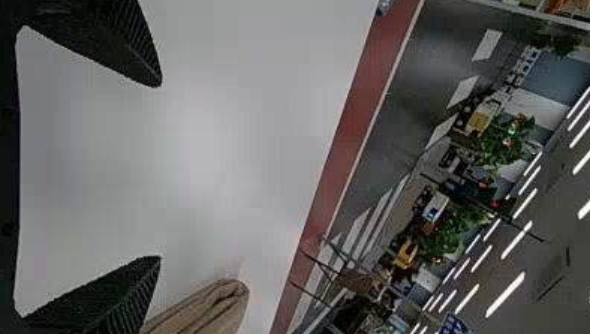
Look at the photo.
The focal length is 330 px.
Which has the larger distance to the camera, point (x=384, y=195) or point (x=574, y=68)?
Point (x=574, y=68)

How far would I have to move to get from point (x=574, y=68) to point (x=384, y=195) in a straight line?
7.96 m

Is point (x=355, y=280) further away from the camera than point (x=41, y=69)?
Yes

